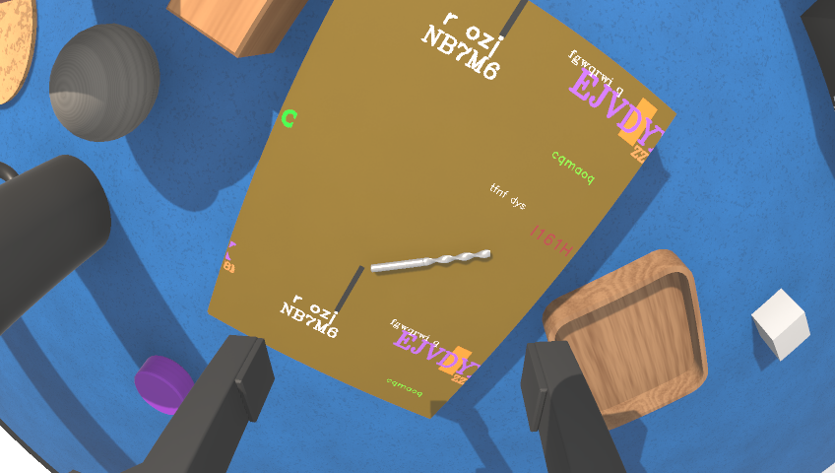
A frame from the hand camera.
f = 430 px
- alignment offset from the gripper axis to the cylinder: Left by 17.6cm, down by 12.6cm
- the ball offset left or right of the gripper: Left by 12.5cm
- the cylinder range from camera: 25.2cm
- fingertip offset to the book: Right by 0.7cm, up by 2.2cm, forward by 8.3cm
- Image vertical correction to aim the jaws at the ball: Up
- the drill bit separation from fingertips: 8.3cm
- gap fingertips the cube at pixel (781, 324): 25.7cm
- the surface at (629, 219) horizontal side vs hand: Right
